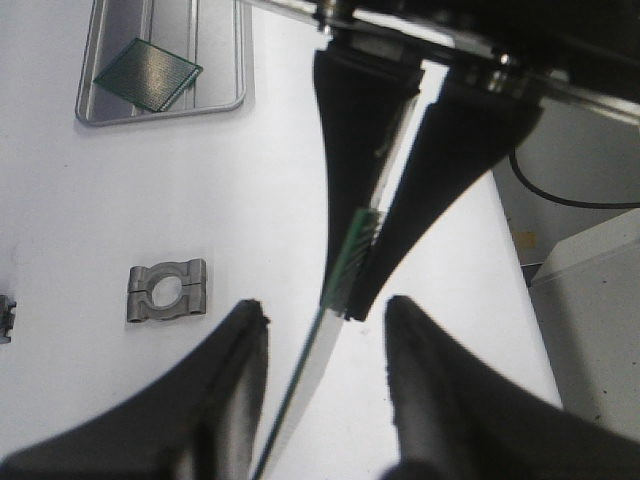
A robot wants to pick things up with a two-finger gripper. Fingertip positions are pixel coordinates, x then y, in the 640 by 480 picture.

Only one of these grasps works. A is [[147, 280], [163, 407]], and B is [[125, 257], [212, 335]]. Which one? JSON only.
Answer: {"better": "B", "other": "finger_hits_object"}

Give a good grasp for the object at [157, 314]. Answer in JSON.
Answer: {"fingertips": [[167, 337], [171, 251]]}

